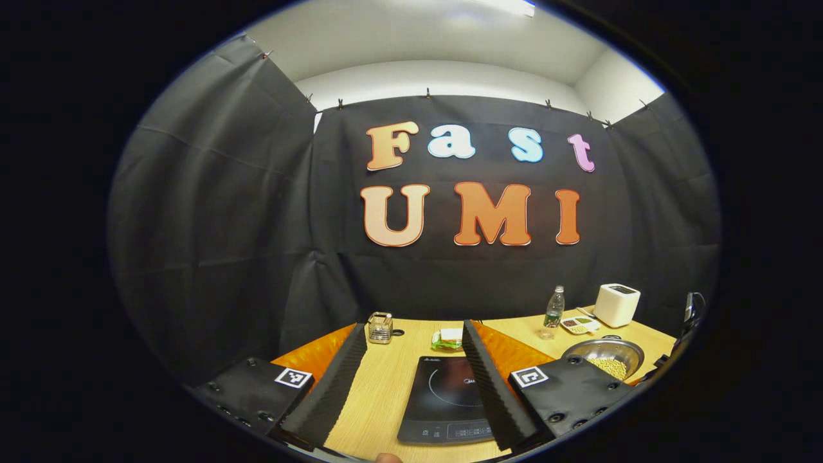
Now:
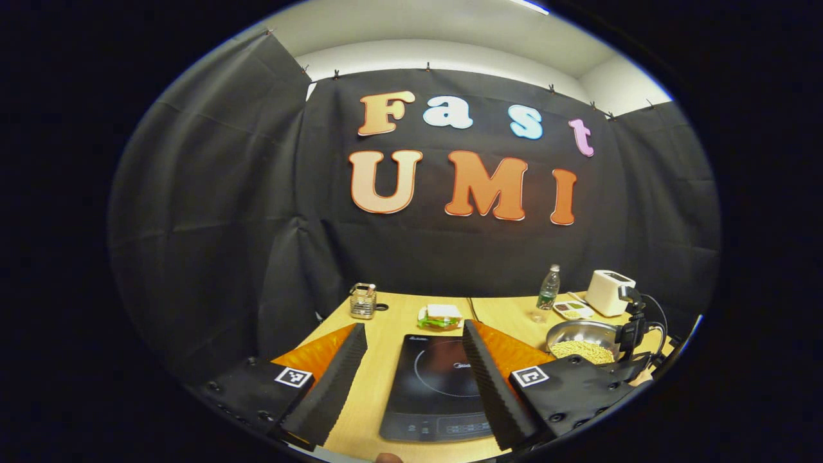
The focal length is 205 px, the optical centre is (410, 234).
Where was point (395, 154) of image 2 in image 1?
[403, 189]
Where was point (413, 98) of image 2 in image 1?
[416, 128]
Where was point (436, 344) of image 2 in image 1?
[449, 364]
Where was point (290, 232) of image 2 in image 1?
[308, 265]
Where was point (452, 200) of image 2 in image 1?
[461, 231]
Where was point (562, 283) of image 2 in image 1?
[569, 301]
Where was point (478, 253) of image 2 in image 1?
[487, 279]
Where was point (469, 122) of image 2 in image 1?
[472, 151]
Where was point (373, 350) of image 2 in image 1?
[390, 370]
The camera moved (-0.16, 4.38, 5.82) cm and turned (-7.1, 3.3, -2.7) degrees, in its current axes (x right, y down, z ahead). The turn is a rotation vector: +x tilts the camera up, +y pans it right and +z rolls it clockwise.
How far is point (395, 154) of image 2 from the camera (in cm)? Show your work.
Match in image 1: (403, 189)
Lens distortion: too large to triangulate
Estimated depth ≈ 92.9 cm
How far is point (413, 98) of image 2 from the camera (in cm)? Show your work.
Match in image 1: (416, 128)
Lens distortion: too large to triangulate
Estimated depth ≈ 93.7 cm
